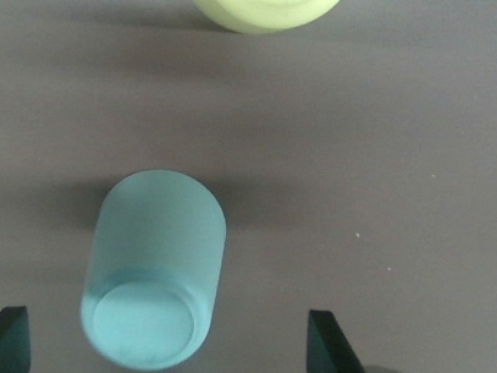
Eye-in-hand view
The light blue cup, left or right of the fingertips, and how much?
10 mm left

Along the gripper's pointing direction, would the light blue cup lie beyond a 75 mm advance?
No

